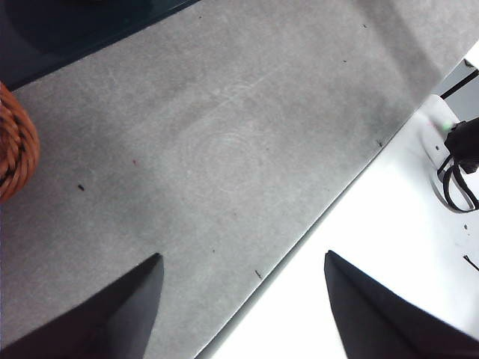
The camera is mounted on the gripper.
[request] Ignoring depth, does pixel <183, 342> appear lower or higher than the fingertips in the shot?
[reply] Lower.
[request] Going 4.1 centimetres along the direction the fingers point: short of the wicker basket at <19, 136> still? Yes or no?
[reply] Yes.
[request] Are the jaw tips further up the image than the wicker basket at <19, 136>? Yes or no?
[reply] No.
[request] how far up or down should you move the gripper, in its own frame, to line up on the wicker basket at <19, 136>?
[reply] Up by 2.8 centimetres.
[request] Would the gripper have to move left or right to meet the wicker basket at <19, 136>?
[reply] left
